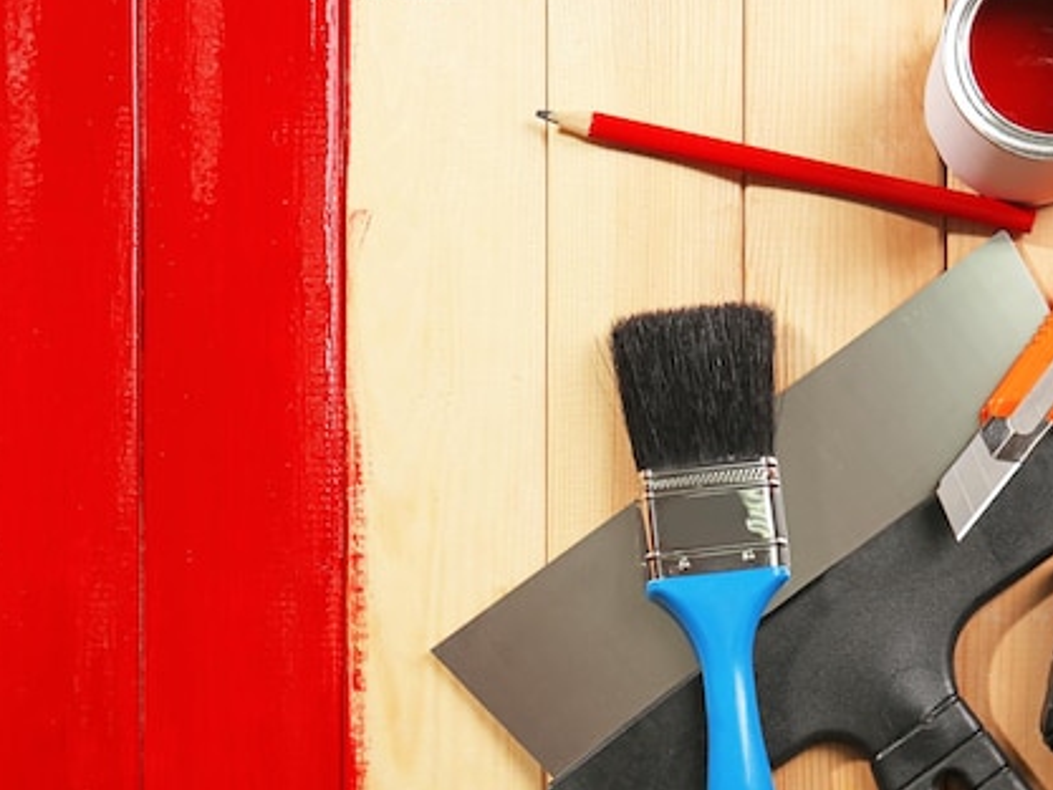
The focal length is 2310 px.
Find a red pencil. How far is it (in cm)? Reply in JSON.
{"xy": [791, 167], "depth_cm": 83.2}
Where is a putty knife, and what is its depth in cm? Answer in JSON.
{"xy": [834, 503], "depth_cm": 82.7}
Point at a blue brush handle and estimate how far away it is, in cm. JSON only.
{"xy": [738, 750], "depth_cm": 79.9}
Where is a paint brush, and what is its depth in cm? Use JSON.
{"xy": [718, 566], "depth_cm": 81.1}
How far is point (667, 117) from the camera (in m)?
0.84
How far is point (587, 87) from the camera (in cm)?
84.6
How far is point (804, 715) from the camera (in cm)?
82.3
